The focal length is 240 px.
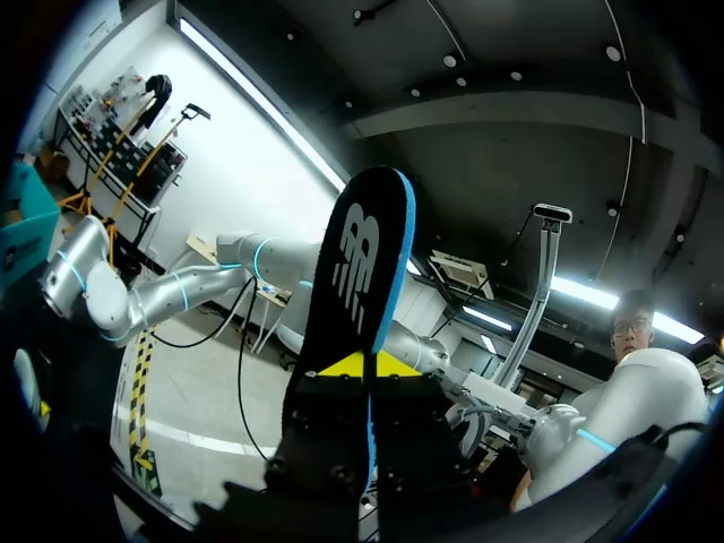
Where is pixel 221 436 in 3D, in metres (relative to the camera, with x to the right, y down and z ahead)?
(-0.966, 1.124, 1.054)

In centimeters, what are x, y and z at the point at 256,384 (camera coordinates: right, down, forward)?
(-113.7, 120.7, 204.9)

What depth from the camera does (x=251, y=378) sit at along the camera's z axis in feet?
6.851

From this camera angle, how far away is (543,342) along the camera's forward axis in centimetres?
389.2

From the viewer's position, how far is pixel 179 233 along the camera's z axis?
222.2 centimetres

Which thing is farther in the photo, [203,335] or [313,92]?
[313,92]

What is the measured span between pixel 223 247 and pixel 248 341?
2.847 meters

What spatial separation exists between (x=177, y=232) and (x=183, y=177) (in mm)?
675

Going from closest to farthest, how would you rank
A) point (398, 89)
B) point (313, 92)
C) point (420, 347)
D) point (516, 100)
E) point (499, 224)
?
point (420, 347) < point (516, 100) < point (398, 89) < point (313, 92) < point (499, 224)

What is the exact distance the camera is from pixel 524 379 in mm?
4725

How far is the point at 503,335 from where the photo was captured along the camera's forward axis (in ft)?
15.183

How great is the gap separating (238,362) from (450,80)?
3.438 metres

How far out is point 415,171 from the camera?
10.418ft

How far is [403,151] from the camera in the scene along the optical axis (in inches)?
116.50

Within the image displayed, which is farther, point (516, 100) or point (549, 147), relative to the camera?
point (549, 147)

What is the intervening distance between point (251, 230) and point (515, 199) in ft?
10.765

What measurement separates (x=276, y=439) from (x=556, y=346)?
17.149ft

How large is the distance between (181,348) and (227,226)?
63.77 inches

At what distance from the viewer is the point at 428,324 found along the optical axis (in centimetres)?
490.0

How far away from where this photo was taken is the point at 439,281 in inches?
174.76

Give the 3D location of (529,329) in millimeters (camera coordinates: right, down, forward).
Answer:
(449, 174, 530)

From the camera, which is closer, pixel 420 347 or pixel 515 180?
pixel 420 347

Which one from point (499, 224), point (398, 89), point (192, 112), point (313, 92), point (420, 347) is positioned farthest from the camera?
point (499, 224)
